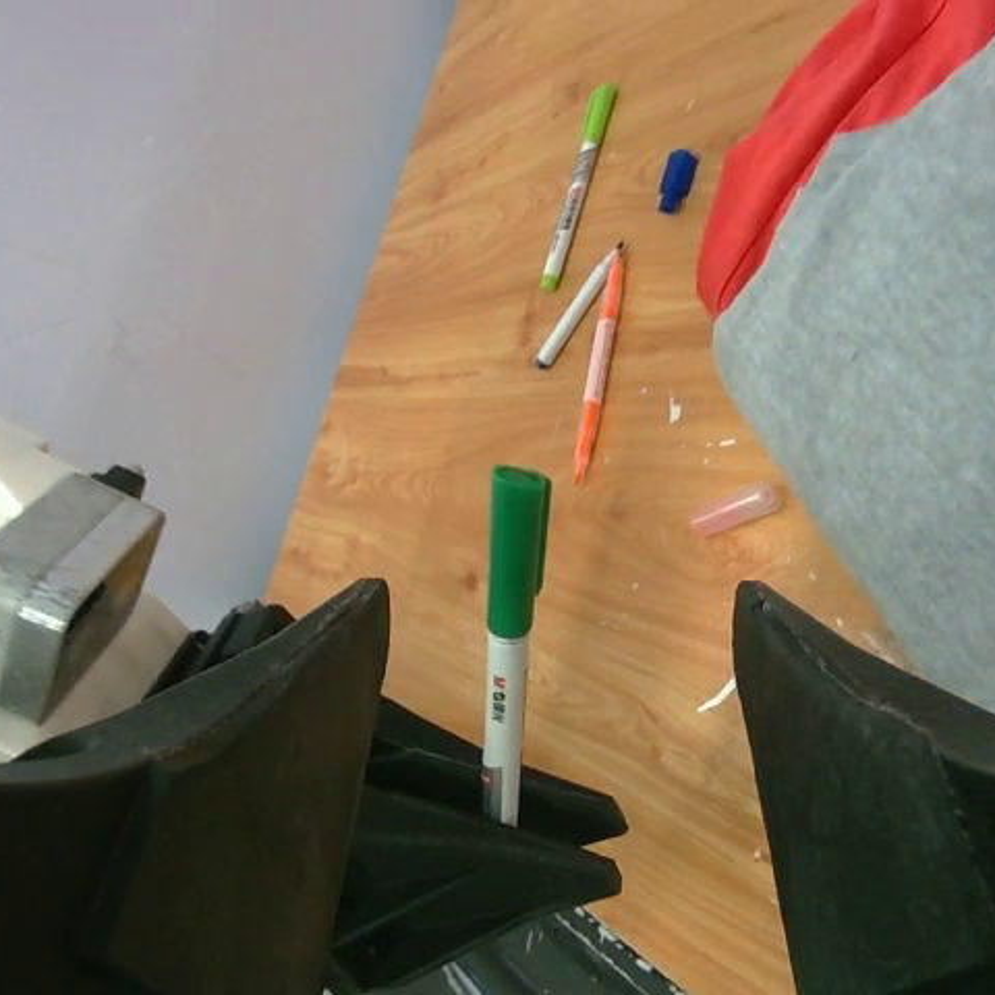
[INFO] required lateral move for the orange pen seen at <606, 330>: right
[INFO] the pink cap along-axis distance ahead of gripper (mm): 128
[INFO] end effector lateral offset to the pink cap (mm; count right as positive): 82
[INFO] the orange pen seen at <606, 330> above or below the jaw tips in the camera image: above
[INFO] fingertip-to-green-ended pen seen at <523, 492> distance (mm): 28
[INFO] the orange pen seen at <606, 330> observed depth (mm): 442
